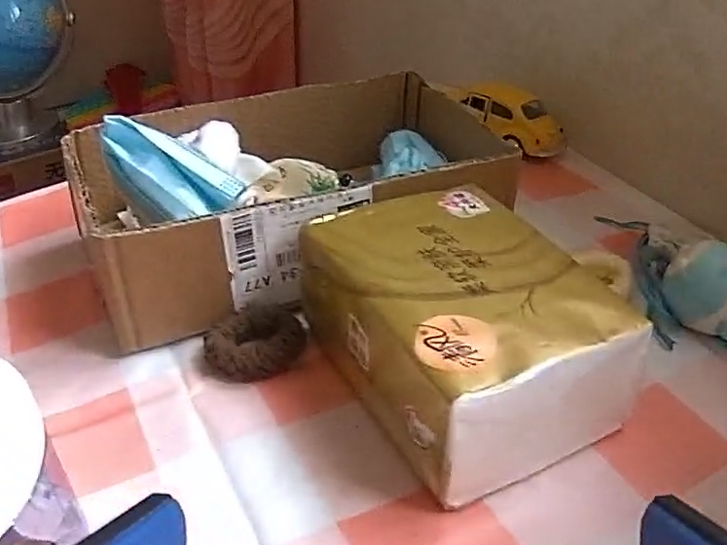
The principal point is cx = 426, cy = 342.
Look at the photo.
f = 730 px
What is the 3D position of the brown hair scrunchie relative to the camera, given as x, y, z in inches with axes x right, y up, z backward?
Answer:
-3.0, -0.2, -13.7
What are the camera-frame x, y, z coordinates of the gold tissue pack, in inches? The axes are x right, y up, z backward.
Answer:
0.9, 0.2, -10.6
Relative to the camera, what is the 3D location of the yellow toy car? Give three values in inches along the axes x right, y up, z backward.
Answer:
3.0, 6.3, -20.4
